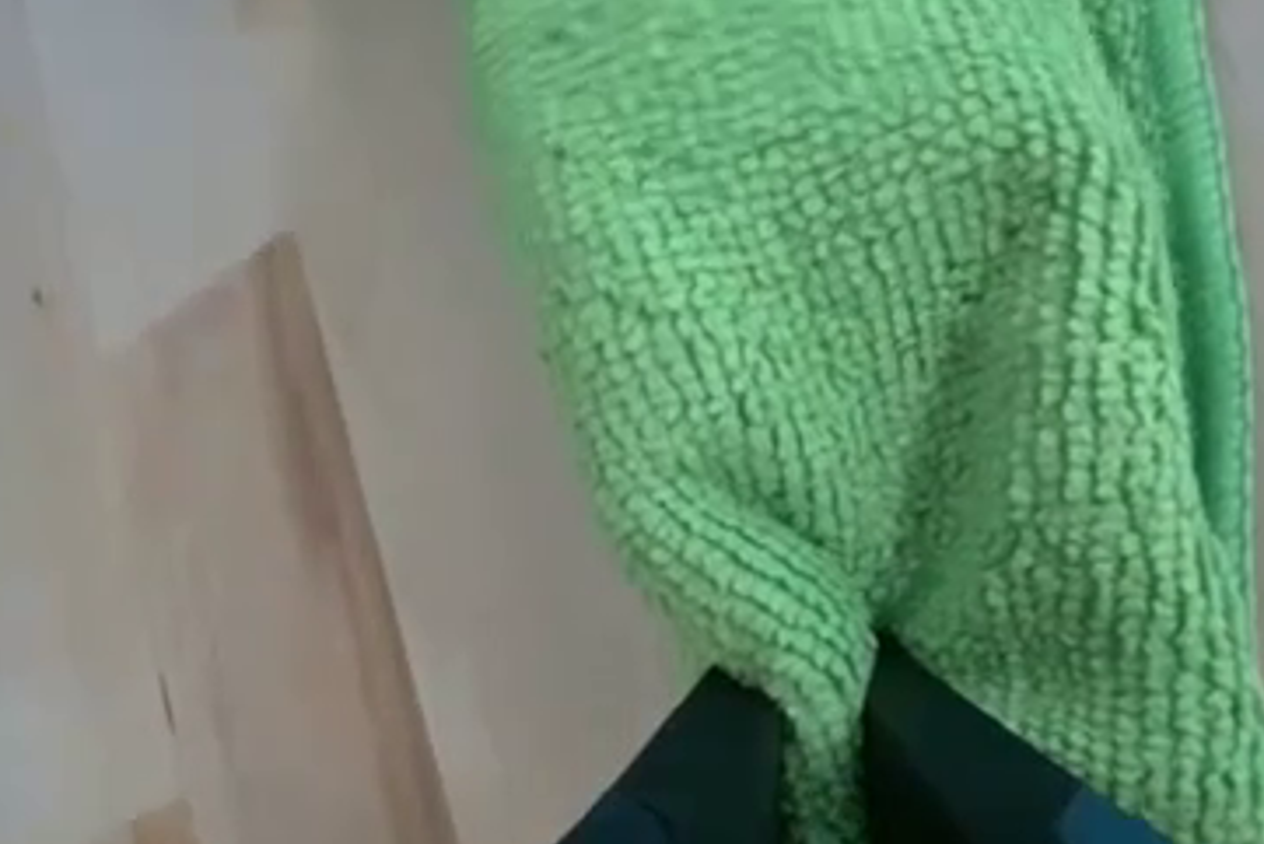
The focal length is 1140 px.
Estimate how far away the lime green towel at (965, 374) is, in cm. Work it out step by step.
True size ~ 6.2 cm
Endpoints: (580, 434), (1244, 332)
Size in the image = sqrt((1244 - 580)**2 + (434 - 332)**2) = 672 px
Depth = focal length * true size / size in the image = 1140 * 6.2 / 672 = 10.5 cm
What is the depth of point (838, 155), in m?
0.098
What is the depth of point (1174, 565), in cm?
8.8
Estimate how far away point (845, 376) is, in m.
0.098
